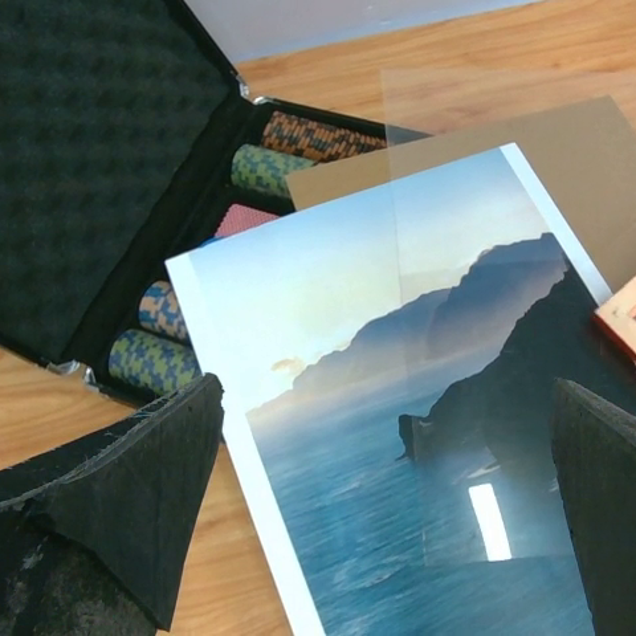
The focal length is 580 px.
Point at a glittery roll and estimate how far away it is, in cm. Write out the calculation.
Location: (313, 139)
Edges: (265, 128), (363, 153)
Span in the image = √((363 - 265)² + (153 - 128)²) = 101 px
True span ≈ 9.0 cm
Distance = focal length · true span / span in the image = 580 · 9.0 / 101 = 51.7 cm
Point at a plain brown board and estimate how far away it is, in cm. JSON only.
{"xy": [610, 188], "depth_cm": 47.0}
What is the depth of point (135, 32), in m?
0.439
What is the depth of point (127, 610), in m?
0.096
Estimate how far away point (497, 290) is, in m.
0.424
